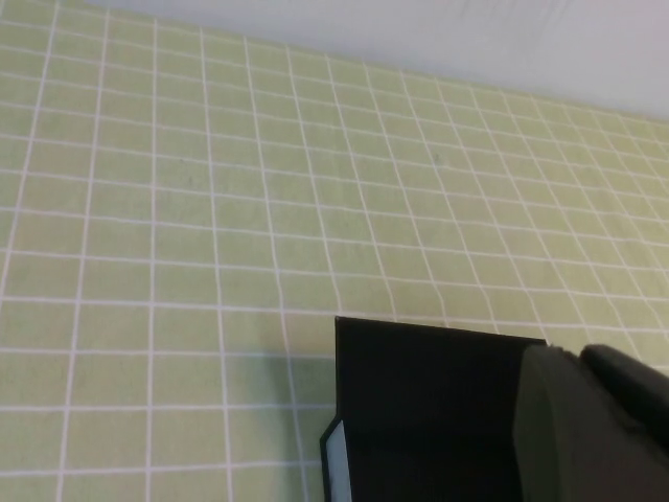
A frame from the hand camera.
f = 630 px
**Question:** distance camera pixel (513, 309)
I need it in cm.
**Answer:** 56.3

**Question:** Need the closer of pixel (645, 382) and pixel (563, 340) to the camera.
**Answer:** pixel (645, 382)

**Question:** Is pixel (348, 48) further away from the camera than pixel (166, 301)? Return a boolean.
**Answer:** true

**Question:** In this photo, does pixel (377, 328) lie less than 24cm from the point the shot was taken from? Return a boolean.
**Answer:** false

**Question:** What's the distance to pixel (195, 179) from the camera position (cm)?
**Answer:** 55.6

